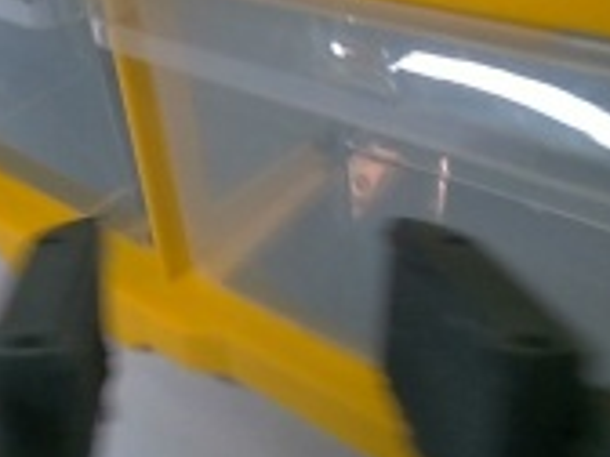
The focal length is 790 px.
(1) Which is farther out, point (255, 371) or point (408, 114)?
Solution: Point (255, 371)
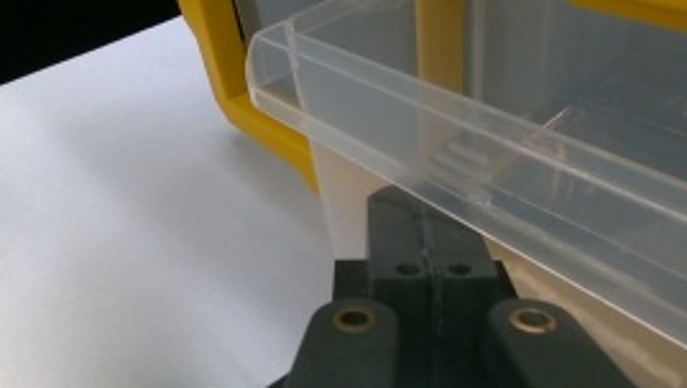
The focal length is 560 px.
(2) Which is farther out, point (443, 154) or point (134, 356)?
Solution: Point (134, 356)
